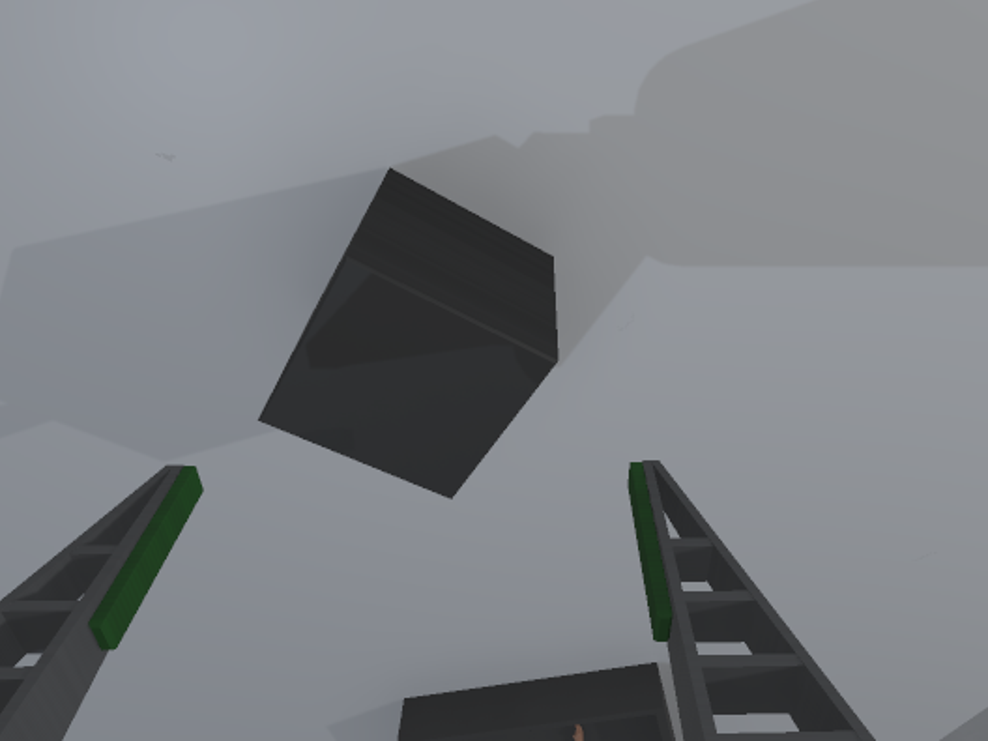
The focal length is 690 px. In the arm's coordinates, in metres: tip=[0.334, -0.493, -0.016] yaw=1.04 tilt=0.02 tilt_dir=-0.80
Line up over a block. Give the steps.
Block: pixel (421, 341)
Going straight down, the gripper lands at: (436, 372)
Error right in the image ≈ -0.003 m
Error up in the image ≈ 0.009 m
Image right, in the arm's axes = (cos(yaw), sin(yaw)) = (cos(1.04), sin(1.04)) = (0.506, 0.862)
Image up, in the arm's axes = (-sin(yaw), cos(yaw)) = (-0.862, 0.506)
Move = error right × image right + error up × image up = -0.003 × (0.506, 0.862) + 0.009 × (-0.862, 0.506) = (-0.009, 0.002) m
New position = tip + move = (0.334, -0.493) + (-0.009, 0.002) = (0.325, -0.491) m
Distance to move = √((-0.009)² + 0.002²) = 0.009 m
Already lined up (within 0.02 m)? 0.009 < 0.02, so yes
